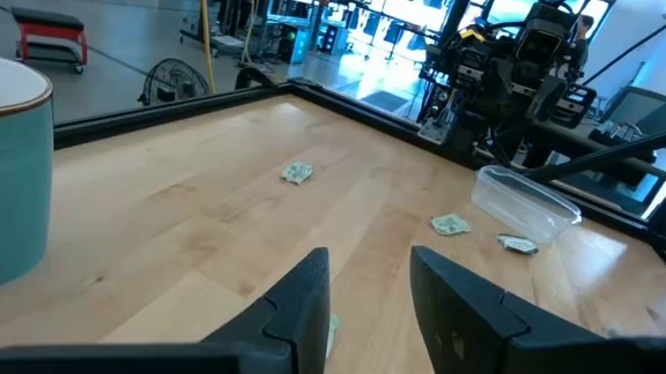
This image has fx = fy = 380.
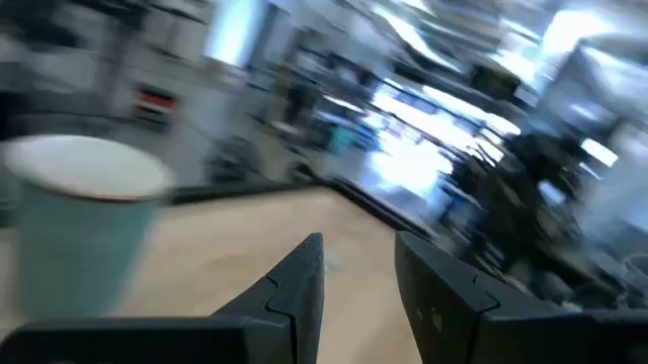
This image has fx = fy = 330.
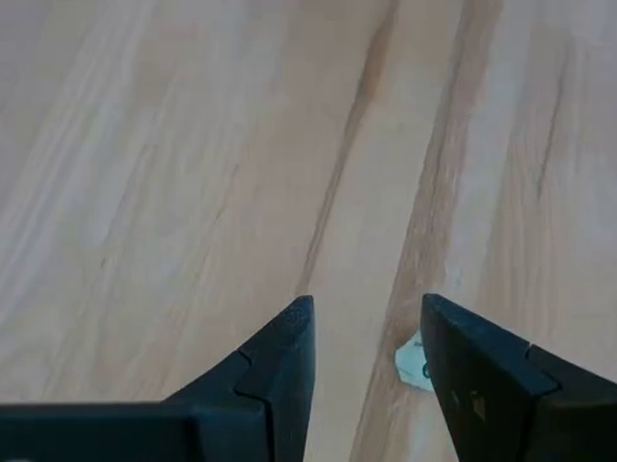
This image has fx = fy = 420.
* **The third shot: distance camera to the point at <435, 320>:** 0.092 m
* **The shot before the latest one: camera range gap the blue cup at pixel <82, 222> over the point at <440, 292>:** 0.138 m
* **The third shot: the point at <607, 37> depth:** 0.274 m
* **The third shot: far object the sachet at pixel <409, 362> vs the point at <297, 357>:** The sachet at pixel <409, 362>
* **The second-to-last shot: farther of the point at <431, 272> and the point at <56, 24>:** The point at <56, 24>
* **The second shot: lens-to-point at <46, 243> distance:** 0.212 m
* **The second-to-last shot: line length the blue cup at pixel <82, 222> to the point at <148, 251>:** 0.161 m
